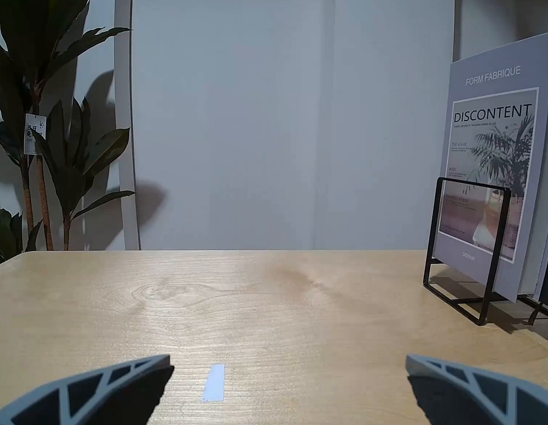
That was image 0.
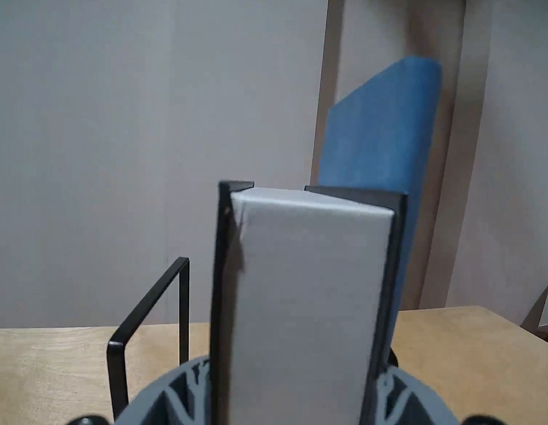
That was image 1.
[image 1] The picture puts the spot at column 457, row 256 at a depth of 1.57 metres.
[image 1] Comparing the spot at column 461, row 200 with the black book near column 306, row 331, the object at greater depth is the spot at column 461, row 200.
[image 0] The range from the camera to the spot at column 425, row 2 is 1.34 metres.
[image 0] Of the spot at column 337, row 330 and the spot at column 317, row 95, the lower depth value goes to the spot at column 337, row 330.
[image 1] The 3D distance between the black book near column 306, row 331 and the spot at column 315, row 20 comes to 1.35 metres.
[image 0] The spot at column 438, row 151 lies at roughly 1.43 metres from the camera.
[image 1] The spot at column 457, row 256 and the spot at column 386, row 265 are 1.72 metres apart.
